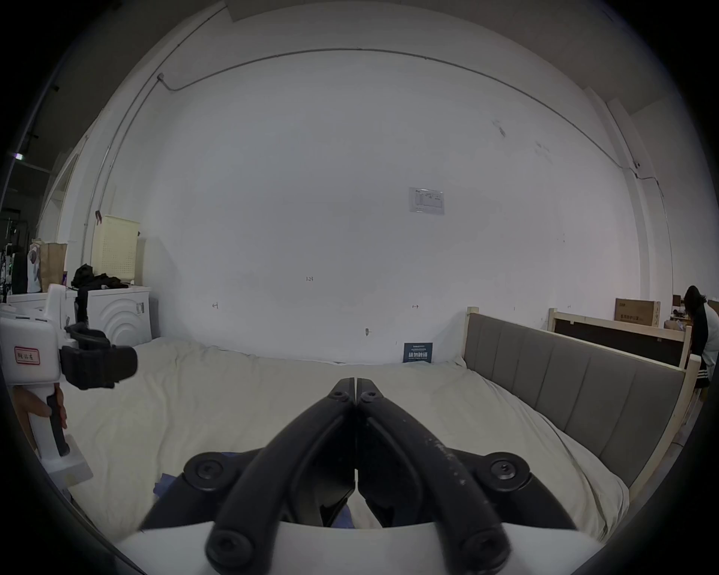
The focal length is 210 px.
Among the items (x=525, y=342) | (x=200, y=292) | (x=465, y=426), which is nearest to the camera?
(x=465, y=426)

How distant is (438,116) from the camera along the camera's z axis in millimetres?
1174

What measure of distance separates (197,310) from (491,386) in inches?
68.56

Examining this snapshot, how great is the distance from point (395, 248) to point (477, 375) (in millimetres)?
809

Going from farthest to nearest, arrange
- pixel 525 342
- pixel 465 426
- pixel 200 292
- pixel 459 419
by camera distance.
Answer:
pixel 200 292
pixel 525 342
pixel 459 419
pixel 465 426

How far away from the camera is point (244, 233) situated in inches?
46.04

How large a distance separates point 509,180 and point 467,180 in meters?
0.406

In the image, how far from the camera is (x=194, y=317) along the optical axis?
1165 mm

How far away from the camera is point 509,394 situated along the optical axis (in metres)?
0.609

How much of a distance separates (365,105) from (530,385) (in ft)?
6.090

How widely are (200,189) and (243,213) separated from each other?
480mm

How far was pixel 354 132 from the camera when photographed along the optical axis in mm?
1167

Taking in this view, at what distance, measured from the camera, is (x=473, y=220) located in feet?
3.938

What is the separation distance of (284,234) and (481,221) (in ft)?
4.063

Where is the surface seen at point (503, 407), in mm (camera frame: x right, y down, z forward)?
(510, 424, 563)

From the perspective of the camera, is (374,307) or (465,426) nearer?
(465,426)

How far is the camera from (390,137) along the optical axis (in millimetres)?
1174

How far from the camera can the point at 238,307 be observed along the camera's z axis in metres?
1.171

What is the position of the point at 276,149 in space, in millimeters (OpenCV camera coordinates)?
(-558, -925, 1158)

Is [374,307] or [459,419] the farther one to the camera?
[374,307]

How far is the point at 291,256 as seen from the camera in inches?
46.42

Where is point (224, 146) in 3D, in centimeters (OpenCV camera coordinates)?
(-101.0, -106.2, 114.3)

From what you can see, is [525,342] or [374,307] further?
[374,307]
